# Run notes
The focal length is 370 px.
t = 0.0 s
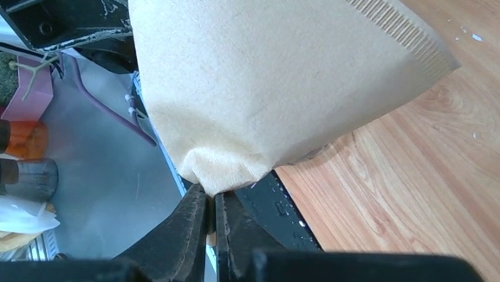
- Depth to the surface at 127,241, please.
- approx. 0.547 m
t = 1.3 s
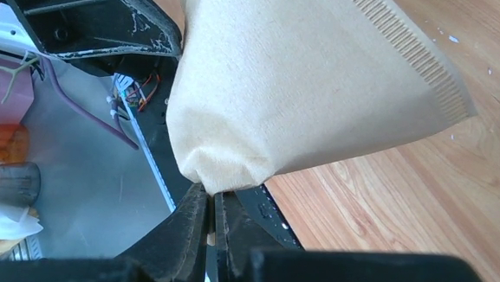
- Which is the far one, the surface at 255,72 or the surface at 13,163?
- the surface at 13,163
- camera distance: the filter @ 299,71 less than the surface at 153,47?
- yes
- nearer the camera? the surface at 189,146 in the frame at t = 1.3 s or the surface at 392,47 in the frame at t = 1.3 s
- the surface at 392,47 in the frame at t = 1.3 s
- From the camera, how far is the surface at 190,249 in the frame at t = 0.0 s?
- approx. 0.081 m
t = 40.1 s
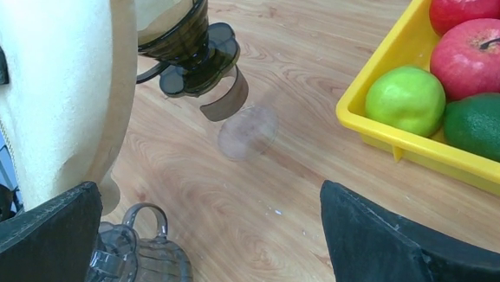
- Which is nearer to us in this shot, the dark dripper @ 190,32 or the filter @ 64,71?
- the filter
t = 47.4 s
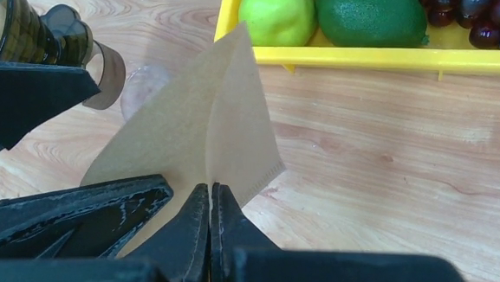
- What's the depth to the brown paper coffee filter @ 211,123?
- approx. 0.139 m
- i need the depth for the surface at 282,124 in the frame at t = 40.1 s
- approx. 0.473 m
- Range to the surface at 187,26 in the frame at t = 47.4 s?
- approx. 0.438 m
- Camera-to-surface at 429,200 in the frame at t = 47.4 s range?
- approx. 0.313 m
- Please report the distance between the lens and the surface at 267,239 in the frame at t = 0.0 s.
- approx. 0.089 m
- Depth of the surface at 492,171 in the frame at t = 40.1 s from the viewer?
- approx. 0.293 m
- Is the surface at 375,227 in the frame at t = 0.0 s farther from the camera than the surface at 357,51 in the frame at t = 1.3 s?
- yes
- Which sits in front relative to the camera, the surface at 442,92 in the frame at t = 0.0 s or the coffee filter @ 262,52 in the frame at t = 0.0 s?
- the coffee filter @ 262,52 in the frame at t = 0.0 s
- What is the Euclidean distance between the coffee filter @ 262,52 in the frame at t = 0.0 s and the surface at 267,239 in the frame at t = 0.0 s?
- approx. 0.057 m
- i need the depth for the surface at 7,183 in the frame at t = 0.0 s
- approx. 0.638 m
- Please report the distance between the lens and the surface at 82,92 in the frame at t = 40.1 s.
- approx. 0.125 m
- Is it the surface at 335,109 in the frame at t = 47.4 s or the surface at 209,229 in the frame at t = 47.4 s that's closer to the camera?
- the surface at 209,229 in the frame at t = 47.4 s
